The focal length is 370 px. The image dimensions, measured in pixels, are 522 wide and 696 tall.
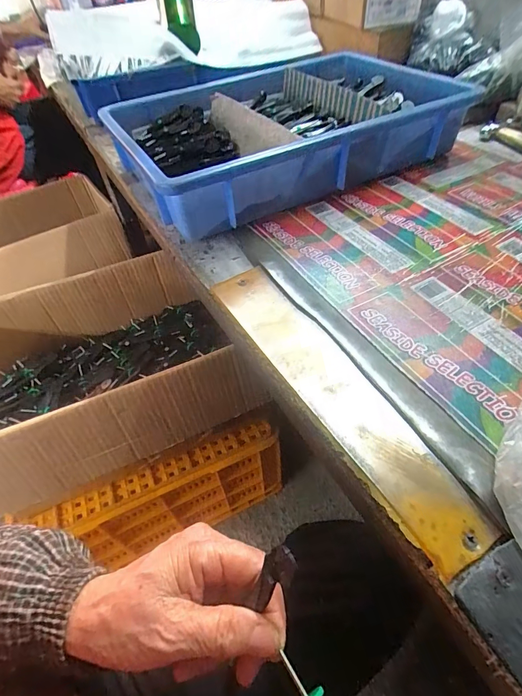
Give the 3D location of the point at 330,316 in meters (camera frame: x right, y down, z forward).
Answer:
(0.061, -0.028, 0.323)

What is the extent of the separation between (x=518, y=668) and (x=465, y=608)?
0.088 feet

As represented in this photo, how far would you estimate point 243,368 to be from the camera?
506 millimetres

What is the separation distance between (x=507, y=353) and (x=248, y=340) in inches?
8.11

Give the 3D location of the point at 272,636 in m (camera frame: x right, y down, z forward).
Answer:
(0.006, 0.147, 0.189)

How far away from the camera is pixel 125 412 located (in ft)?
1.554

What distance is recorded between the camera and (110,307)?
27.77 inches

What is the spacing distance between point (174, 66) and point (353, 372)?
740 millimetres

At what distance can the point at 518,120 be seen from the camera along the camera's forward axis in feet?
1.795

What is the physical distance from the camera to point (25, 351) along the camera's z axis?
0.674 m

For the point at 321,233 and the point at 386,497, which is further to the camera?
the point at 321,233

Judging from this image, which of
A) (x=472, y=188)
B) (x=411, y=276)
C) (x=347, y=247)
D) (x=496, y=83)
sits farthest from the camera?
(x=496, y=83)

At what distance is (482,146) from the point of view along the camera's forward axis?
53.7 cm

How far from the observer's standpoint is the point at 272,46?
744mm

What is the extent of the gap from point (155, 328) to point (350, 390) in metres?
0.462

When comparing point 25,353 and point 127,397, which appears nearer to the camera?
point 127,397

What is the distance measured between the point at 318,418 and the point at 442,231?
27.5cm

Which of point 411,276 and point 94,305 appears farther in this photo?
point 94,305

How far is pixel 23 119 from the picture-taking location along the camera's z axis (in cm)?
123.4

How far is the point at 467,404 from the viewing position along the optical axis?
0.851 ft

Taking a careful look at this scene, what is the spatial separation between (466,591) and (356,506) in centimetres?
8.5

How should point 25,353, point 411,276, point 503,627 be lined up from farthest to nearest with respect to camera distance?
point 25,353 → point 411,276 → point 503,627

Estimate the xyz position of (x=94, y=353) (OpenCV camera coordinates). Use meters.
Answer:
(-0.296, 0.009, 0.652)
